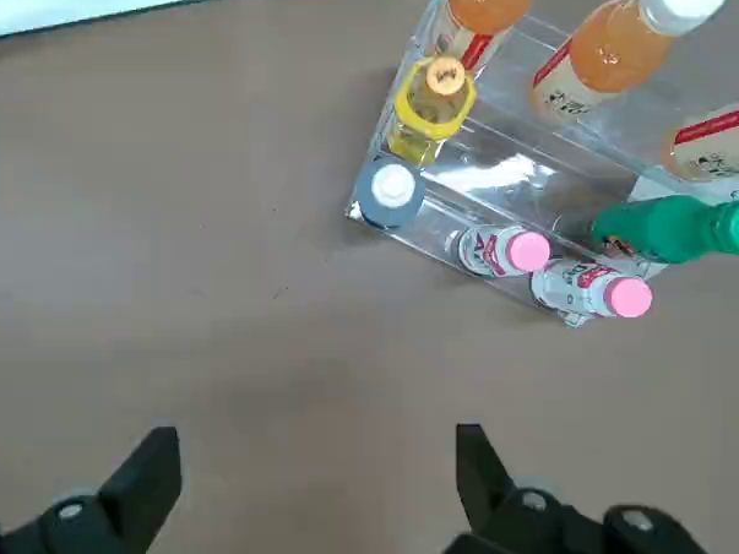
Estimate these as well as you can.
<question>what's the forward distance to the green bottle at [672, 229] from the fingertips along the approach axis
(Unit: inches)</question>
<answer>Around 10.8 in</answer>
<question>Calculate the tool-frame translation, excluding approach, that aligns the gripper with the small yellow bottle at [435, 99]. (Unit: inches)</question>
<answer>Right 2.9 in, up 6.0 in</answer>
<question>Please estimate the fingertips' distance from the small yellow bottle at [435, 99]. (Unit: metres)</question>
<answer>Around 0.279 m</answer>
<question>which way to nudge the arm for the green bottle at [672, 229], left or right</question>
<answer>Right</answer>
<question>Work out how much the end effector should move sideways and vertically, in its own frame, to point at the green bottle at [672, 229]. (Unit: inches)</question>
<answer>Right 11.7 in, up 2.1 in</answer>
